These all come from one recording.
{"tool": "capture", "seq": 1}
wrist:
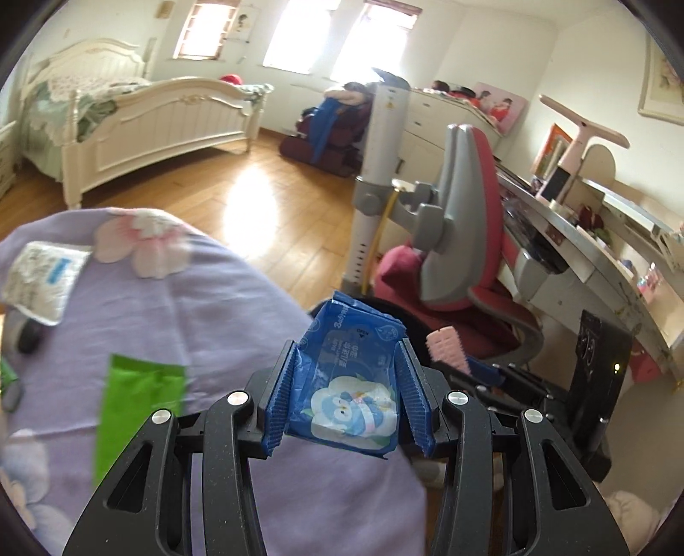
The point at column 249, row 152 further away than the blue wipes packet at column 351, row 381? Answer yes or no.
yes
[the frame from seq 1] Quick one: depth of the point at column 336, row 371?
4.3 inches
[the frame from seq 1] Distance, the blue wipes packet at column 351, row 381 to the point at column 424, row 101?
91.1 inches
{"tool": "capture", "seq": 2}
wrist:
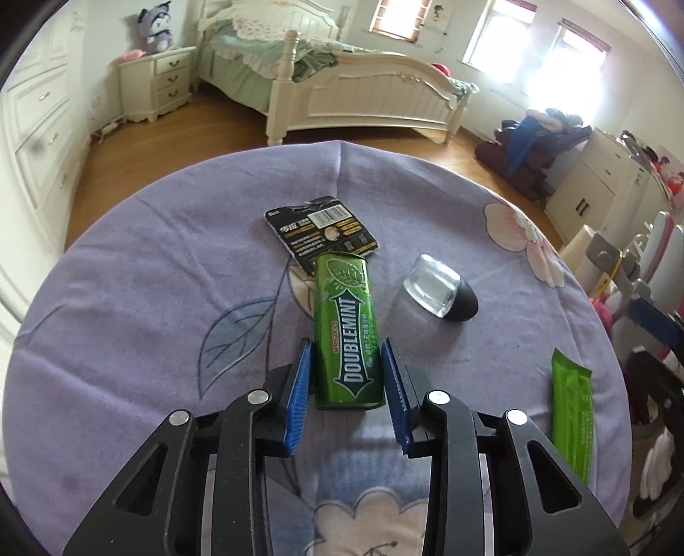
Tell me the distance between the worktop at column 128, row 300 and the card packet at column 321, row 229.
5.2 inches
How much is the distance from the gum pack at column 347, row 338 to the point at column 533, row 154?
104.2 inches
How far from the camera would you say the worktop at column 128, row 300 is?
4.4 inches
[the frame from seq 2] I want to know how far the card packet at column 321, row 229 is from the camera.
6.9 inches
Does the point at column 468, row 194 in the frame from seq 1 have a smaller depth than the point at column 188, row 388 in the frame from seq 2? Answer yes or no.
no
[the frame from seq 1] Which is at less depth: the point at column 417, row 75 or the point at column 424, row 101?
the point at column 424, row 101
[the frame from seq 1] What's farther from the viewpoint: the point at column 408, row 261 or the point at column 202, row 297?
the point at column 408, row 261
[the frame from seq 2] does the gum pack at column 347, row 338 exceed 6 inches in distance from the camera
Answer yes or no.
no
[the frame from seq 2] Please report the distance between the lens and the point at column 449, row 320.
6.3 inches
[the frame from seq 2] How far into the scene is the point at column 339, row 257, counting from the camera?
5.7 inches
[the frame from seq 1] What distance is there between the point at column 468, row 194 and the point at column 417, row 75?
111.9 inches
